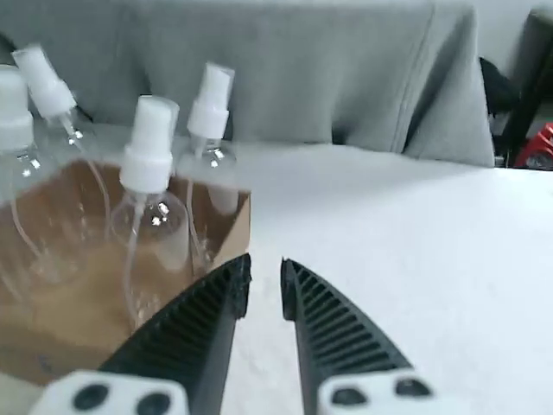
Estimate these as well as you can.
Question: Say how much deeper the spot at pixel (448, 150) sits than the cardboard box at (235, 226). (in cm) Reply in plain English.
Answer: My estimate is 14.2 cm.

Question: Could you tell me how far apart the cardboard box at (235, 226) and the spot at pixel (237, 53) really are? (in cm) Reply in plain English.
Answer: approx 14.1 cm

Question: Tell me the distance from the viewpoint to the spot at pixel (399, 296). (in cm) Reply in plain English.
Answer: Close to 29.4 cm.

